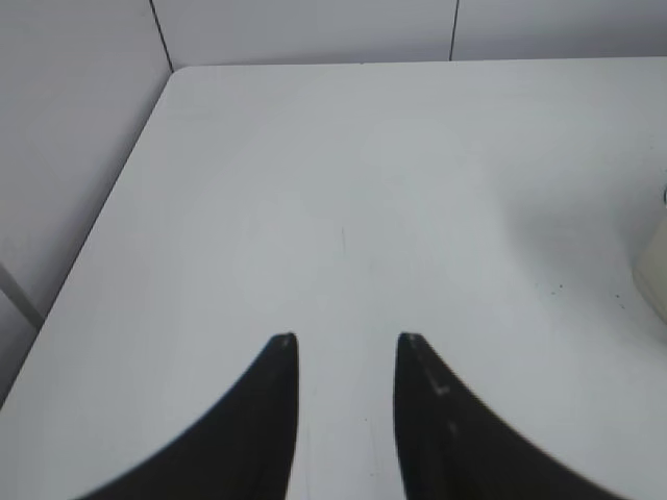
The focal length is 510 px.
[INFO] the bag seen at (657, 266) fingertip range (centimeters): 36.8
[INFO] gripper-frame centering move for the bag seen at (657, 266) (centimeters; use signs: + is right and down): (24.3, 9.3)
